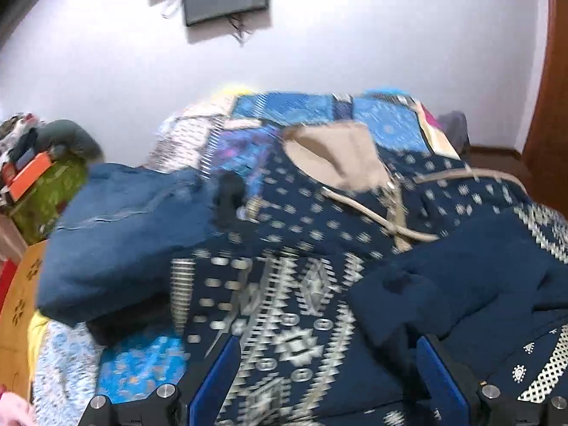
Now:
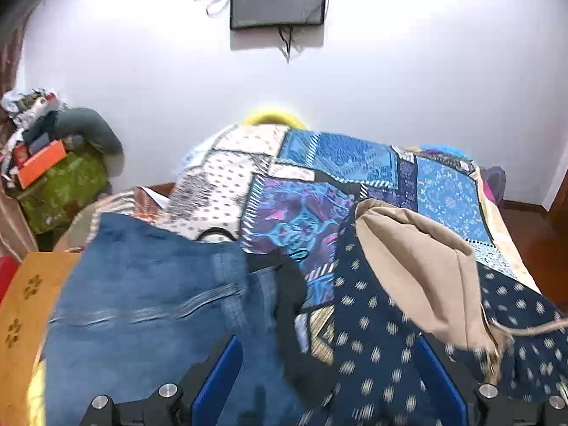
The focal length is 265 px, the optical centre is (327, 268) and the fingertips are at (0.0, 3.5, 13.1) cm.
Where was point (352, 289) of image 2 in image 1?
[276, 174]
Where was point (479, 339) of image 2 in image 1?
[375, 181]
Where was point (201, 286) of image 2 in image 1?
[163, 188]
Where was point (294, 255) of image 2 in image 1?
[240, 173]
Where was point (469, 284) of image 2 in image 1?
[362, 144]
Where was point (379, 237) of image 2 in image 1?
[300, 141]
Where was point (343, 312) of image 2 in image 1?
[266, 188]
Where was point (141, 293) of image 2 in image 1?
[120, 204]
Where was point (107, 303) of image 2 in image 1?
[97, 213]
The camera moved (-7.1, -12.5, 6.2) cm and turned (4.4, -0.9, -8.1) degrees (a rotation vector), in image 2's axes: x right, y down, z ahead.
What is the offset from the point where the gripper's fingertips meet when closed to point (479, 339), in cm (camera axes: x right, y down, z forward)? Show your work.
In image 1: (375, 181)
Lens distortion: too large to triangulate
Depth ~ 20.9 cm
Right of the camera ~ 14.1 cm
Down from the camera ~ 6.6 cm
Offset = (right, down, depth) - fingertips = (14.1, 6.6, 20.9) - (0.0, 3.5, 13.1) = (14.1, 3.1, 7.8) cm
If I closed now, would that point be between the fingertips? no
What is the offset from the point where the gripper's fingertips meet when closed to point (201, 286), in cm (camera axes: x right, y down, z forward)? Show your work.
In image 1: (163, 188)
Lens distortion: too large to triangulate
Depth ~ 22.9 cm
Right of the camera ~ -11.9 cm
Down from the camera ~ 1.7 cm
Offset = (right, down, depth) - fingertips = (-11.9, 1.7, 22.9) - (0.0, 3.5, 13.1) = (-11.9, -1.8, 9.8) cm
If I closed now, would that point be between the fingertips? no
